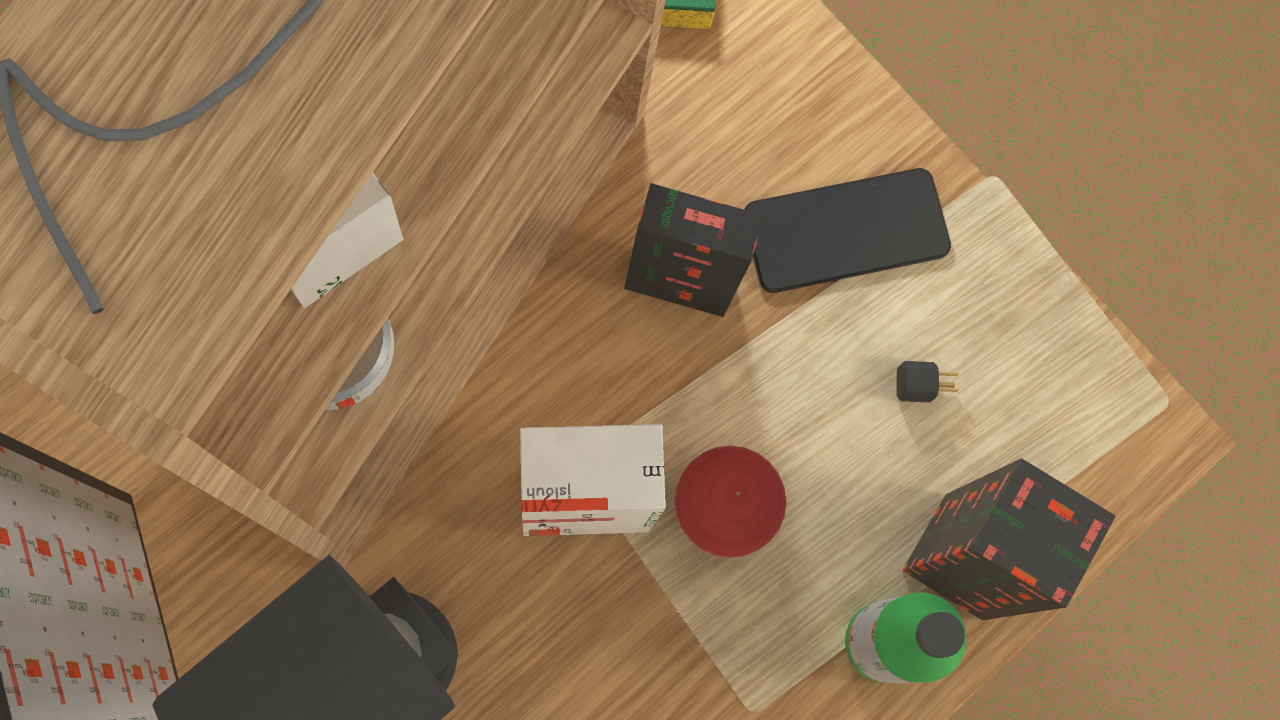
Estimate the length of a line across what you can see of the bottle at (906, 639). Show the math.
True size: about 5.9 cm
Edges: (906, 595), (906, 682)
Size in the image = 682 - 595 = 87 px
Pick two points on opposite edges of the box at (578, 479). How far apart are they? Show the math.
True size: about 9.6 cm
Edges: (521, 482), (663, 477)
Size in the image = sqrt((663 - 521)^2 + (482 - 477)^2) = 142 px
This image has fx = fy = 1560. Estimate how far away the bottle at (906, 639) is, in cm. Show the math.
Distance from the camera = focal length * true size / size in the image = 1560 * 5.9 / 87 = 105.8 cm
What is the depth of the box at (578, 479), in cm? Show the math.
Distance from the camera = focal length * true size / size in the image = 1560 * 9.6 / 142 = 105.5 cm
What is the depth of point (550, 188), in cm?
124.8
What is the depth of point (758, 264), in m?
1.25
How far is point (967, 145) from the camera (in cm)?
201.6
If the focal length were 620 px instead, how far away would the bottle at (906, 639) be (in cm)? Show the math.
Distance from the camera = focal length * true size / size in the image = 620 * 5.9 / 87 = 42.0 cm
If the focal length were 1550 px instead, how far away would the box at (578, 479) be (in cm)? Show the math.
Distance from the camera = focal length * true size / size in the image = 1550 * 9.6 / 142 = 104.8 cm
